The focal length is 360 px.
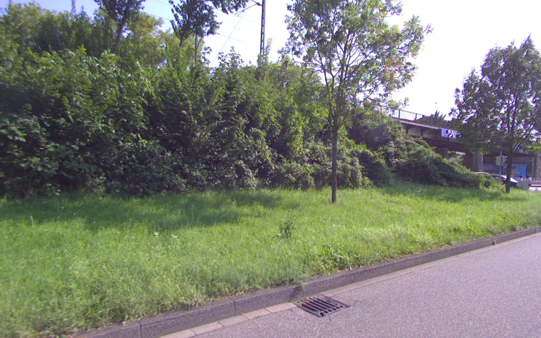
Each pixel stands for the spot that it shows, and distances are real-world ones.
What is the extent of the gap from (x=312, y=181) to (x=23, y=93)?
9509 mm

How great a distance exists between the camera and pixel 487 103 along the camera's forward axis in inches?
778

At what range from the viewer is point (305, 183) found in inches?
559

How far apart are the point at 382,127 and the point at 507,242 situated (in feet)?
51.2

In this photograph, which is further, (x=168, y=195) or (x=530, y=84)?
(x=530, y=84)

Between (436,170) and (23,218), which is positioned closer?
(23,218)

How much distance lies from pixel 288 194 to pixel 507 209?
6846mm

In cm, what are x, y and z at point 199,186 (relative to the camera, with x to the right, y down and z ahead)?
(-219, 53, 1101)

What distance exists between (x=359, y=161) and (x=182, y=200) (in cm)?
967

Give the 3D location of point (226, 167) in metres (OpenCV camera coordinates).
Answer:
(-1.54, -0.07, 12.48)

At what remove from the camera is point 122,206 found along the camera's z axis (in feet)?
26.9

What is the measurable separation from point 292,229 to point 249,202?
2657mm

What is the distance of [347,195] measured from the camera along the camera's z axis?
1325cm

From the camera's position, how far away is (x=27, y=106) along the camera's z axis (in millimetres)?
8678

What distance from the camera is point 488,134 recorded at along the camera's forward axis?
22174 millimetres

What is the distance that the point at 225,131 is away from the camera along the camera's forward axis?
12.9 m

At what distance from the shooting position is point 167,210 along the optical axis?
7849 mm

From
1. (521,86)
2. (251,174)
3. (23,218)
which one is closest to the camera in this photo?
(23,218)

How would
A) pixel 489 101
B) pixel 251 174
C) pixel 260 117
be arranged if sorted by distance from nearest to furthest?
pixel 251 174, pixel 260 117, pixel 489 101

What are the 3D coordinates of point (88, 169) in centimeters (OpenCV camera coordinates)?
(-446, 1, 877)

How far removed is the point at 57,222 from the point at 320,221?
5.56m

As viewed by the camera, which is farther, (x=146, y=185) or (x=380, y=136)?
(x=380, y=136)

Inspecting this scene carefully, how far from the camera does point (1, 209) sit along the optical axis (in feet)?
22.4
